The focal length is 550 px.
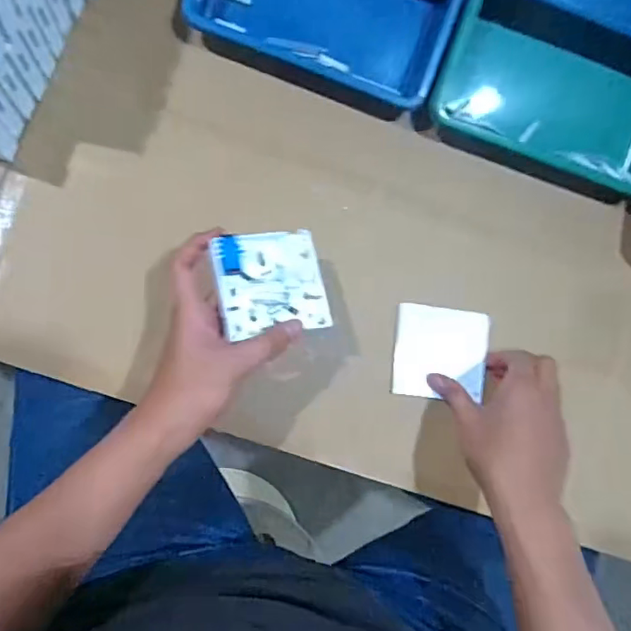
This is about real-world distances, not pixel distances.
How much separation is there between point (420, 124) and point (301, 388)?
0.918 ft

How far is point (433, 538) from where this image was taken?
58.8cm

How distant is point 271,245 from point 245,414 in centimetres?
15.3

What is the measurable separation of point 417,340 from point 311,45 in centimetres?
30.4

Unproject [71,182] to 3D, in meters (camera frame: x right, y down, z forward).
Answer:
(-0.225, -0.122, 0.496)

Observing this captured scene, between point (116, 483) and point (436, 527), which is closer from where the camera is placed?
point (116, 483)

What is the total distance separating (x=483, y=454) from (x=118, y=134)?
0.428 metres

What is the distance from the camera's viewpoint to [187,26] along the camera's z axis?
0.516 metres

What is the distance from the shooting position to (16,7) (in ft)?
1.324

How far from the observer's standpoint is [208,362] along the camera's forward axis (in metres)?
0.399

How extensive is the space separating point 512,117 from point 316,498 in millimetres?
910

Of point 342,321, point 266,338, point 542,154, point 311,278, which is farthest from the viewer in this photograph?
point 542,154

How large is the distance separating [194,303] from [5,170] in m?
0.235

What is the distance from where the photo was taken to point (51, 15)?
459 millimetres

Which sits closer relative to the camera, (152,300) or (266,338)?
(266,338)

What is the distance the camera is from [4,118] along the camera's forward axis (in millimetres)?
453

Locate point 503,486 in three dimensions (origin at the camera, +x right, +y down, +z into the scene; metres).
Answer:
(0.143, 0.131, 0.438)

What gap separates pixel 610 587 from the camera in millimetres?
1363

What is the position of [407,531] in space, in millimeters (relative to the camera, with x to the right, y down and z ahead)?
(96, 228, 598)

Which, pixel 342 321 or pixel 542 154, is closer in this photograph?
pixel 342 321

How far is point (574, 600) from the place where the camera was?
0.395m

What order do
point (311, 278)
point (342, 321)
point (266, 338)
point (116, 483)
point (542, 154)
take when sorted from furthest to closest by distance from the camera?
point (542, 154) → point (342, 321) → point (311, 278) → point (266, 338) → point (116, 483)

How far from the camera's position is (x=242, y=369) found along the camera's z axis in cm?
41.1
